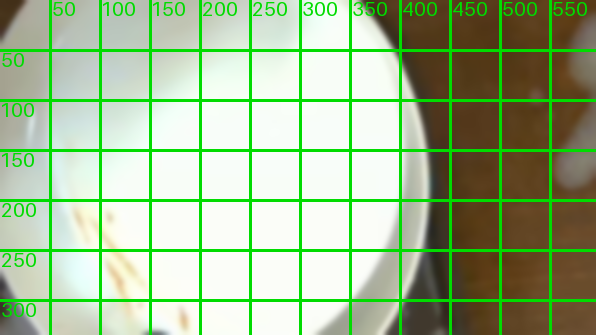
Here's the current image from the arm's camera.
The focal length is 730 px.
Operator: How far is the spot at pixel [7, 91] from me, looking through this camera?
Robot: 310 mm
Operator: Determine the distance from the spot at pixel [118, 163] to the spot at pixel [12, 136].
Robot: 42 mm
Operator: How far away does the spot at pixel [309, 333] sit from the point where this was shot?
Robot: 295 mm
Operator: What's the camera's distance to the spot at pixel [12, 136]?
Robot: 315 mm
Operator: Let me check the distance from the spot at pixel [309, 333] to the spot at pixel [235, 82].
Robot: 105 mm
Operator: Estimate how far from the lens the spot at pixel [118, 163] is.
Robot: 321 mm
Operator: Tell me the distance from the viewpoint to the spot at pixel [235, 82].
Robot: 302 mm
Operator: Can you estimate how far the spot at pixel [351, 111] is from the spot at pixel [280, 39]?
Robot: 41 mm
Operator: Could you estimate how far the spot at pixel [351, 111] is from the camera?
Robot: 283 mm
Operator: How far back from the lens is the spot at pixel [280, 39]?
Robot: 291 mm
